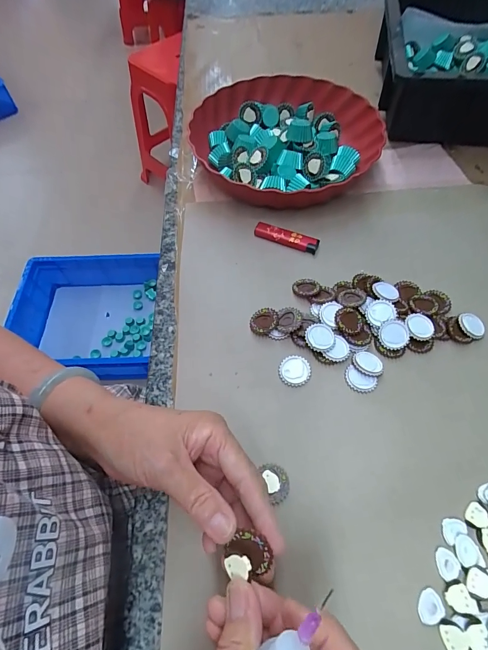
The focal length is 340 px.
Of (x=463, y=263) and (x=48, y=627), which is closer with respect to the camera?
(x=48, y=627)

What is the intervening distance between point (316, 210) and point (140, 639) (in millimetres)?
443

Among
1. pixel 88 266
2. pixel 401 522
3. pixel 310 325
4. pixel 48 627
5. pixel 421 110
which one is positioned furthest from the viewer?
pixel 88 266

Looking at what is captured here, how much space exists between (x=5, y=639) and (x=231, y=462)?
0.433ft

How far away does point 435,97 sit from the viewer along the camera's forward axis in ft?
1.46

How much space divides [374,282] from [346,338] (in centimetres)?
7.7

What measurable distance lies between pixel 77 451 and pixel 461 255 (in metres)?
0.47

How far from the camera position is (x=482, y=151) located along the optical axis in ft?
1.61

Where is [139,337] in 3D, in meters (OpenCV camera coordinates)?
(-0.365, 0.044, 1.193)

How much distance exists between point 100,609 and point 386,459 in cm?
22.3

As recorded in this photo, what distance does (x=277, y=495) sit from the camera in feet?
0.87

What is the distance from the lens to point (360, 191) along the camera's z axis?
449mm

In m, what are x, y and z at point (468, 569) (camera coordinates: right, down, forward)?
(0.159, 0.174, 0.242)

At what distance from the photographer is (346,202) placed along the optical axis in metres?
0.44

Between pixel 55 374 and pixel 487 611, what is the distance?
0.35 m

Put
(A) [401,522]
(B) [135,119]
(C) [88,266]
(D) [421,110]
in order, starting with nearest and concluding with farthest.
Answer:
(A) [401,522]
(D) [421,110]
(C) [88,266]
(B) [135,119]

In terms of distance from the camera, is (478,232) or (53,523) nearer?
(53,523)

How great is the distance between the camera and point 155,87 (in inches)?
50.09

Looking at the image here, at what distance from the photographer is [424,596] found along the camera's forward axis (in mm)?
238

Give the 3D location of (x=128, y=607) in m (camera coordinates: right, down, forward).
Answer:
(-0.083, 0.204, 0.246)

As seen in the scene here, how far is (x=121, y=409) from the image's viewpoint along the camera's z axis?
232mm

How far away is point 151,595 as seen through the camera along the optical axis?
0.25m
